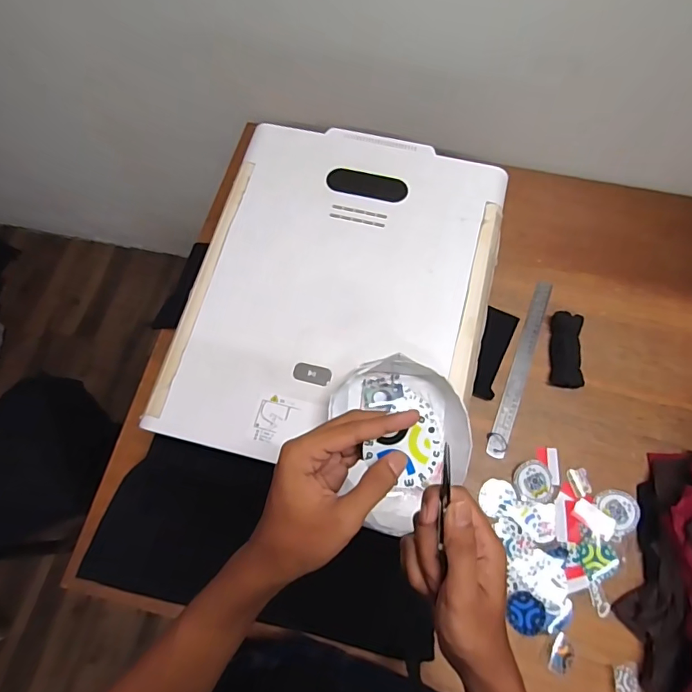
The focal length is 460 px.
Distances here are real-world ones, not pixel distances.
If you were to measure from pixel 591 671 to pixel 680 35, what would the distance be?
98.4cm

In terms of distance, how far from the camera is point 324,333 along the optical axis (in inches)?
24.76

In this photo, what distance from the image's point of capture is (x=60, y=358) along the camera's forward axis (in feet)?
5.466

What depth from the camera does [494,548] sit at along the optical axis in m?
0.340

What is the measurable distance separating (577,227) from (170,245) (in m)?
1.503

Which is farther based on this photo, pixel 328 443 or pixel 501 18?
pixel 501 18

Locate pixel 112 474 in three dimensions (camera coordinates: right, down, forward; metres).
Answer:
(-0.361, 0.199, 0.716)

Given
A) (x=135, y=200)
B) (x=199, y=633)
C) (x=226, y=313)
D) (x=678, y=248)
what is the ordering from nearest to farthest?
1. (x=199, y=633)
2. (x=226, y=313)
3. (x=678, y=248)
4. (x=135, y=200)

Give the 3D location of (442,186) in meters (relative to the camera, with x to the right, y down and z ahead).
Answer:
(0.143, -0.238, 0.688)

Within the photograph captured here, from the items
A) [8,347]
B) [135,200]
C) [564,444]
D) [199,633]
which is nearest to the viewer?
[199,633]

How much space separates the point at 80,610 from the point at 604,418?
58.08 inches

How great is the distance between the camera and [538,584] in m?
0.663

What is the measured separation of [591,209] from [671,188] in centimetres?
15.2

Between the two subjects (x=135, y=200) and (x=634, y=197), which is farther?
(x=135, y=200)

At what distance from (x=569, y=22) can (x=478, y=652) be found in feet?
3.307

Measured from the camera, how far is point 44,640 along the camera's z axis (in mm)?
1362

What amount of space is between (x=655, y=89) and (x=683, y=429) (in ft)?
1.960

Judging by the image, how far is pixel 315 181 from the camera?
0.701 m

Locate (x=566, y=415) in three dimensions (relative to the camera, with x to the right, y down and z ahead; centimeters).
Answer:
(35.8, 11.2, 75.0)

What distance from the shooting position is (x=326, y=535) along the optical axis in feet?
1.026

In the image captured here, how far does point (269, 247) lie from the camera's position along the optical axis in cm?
66.1

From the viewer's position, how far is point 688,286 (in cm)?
80.6

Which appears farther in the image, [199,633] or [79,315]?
[79,315]
